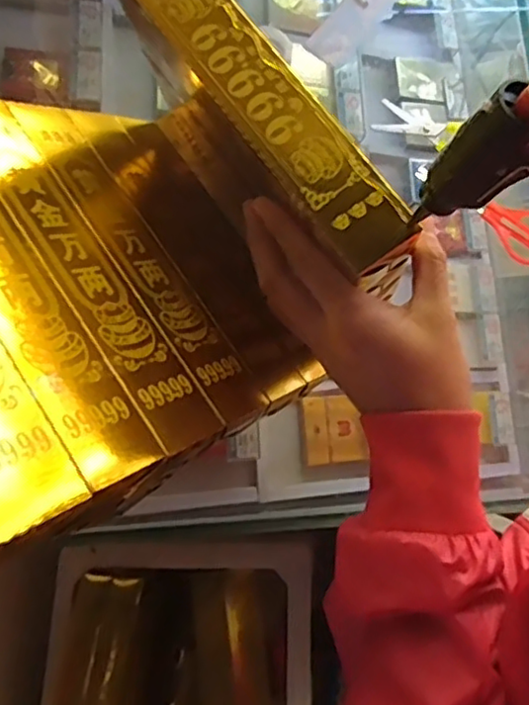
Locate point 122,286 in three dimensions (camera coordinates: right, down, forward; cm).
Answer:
(-7.5, -3.7, 34.4)

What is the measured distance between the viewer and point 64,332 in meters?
0.300

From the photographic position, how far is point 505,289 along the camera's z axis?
67.0cm

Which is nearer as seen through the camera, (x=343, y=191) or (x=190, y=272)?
(x=343, y=191)

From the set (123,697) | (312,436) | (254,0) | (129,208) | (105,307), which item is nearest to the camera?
(105,307)

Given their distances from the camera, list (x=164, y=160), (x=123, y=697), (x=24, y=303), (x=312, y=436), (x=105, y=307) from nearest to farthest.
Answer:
(x=24, y=303), (x=105, y=307), (x=164, y=160), (x=312, y=436), (x=123, y=697)

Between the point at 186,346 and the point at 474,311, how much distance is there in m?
0.429

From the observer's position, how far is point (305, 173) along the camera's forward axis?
0.304 metres

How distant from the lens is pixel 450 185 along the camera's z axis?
9.63 inches

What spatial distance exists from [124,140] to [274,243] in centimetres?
16.3

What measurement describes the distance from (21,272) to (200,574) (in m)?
0.661

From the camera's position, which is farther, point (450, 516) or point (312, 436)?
point (312, 436)

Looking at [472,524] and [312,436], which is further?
[312,436]

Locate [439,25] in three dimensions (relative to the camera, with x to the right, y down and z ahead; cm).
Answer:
(21.7, -40.8, 72.4)

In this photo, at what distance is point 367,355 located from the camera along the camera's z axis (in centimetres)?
31.1

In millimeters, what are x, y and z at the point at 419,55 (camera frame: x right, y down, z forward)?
(195, -374, 739)

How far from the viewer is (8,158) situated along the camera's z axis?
1.141 feet

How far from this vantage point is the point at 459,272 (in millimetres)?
674

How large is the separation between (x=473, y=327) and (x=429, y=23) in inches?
15.19

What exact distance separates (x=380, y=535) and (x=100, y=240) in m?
0.215

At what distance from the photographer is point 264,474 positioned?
0.612 metres

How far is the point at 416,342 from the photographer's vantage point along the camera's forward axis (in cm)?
31.2

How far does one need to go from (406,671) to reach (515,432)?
1.391 ft
